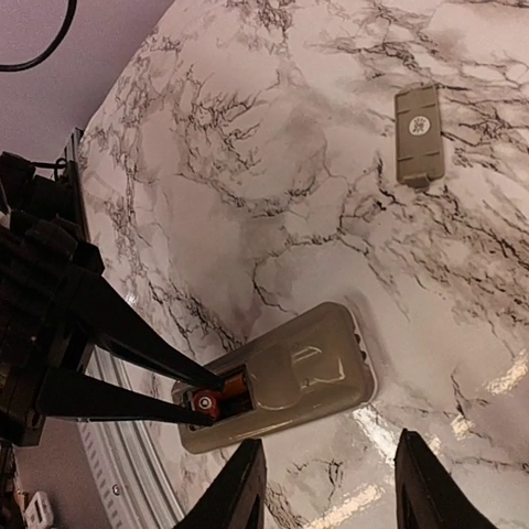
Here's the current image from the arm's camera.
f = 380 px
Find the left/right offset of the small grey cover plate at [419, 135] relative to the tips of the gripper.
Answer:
Right 5 centimetres.
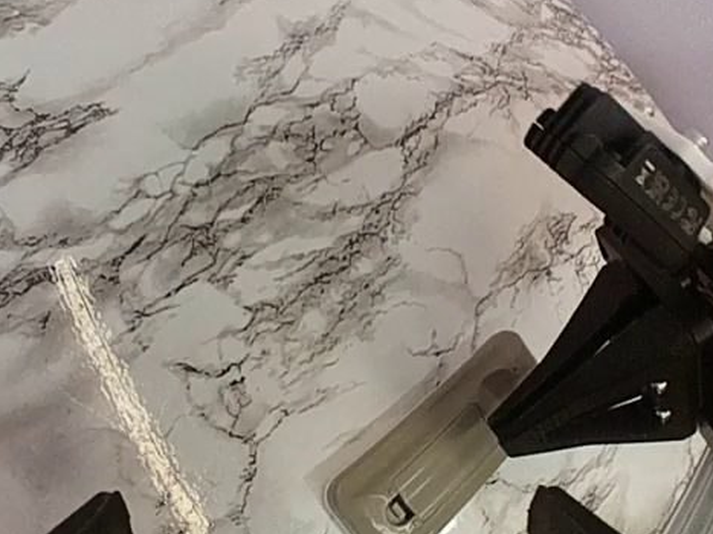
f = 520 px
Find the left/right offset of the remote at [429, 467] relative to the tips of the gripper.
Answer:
Right 4 centimetres.
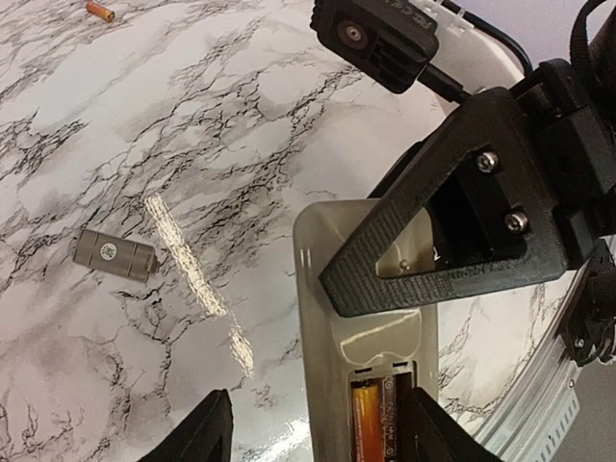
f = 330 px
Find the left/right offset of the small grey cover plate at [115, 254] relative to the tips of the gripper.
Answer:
Left 13 centimetres.
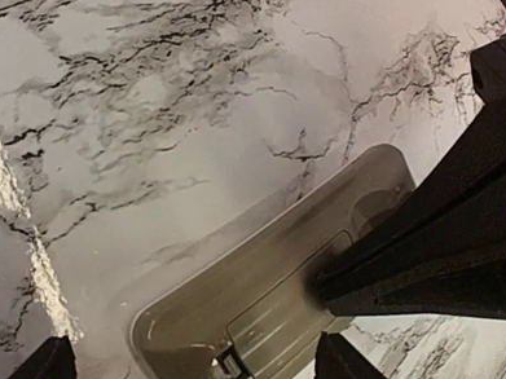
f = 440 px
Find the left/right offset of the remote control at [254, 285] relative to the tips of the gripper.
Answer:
Right 2 centimetres.
